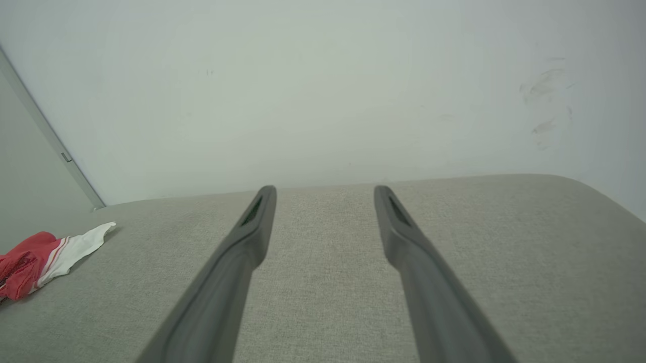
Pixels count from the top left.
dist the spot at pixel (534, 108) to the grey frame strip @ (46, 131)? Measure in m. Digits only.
1.392

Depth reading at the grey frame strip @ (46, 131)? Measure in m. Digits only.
0.763

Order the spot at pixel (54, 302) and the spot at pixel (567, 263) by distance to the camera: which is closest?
spot at pixel (567, 263)

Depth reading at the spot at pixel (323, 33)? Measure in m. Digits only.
0.526

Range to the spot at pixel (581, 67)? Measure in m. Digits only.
0.472

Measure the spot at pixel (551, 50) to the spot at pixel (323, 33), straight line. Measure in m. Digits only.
0.464

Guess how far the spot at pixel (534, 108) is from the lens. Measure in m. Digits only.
0.524

